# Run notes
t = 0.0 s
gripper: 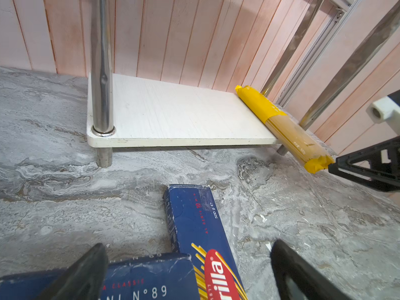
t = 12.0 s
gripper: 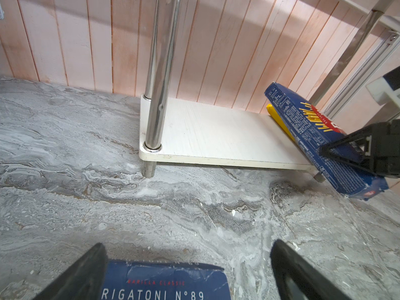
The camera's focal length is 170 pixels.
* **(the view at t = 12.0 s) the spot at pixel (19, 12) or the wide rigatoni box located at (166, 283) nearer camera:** The wide rigatoni box located at (166, 283).
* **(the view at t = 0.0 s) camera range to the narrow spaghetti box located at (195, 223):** 0.209 m.
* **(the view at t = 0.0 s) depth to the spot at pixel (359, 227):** 0.393 m.
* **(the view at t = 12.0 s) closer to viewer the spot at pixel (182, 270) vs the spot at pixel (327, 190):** The spot at pixel (182, 270).
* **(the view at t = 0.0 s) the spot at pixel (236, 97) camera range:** 0.505 m.
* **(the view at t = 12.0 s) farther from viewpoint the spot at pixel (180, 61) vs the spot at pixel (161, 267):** The spot at pixel (180, 61).
